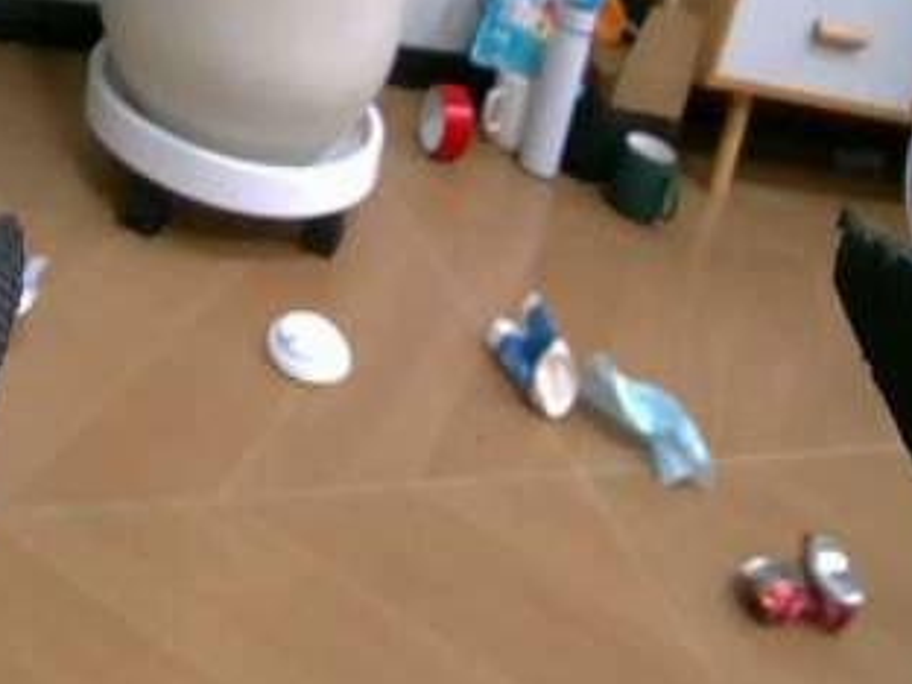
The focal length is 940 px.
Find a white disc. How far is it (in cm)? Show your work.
Pixel: (311, 352)
Endpoints: (267, 347), (352, 347)
Apparent size = 352 - 267 = 85 px
Physical size: about 9.6 cm
Depth = focal length * physical size / apparent size = 940 * 9.6 / 85 = 106.2 cm
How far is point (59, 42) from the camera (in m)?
1.51
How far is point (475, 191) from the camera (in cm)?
148.4
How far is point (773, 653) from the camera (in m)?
0.87
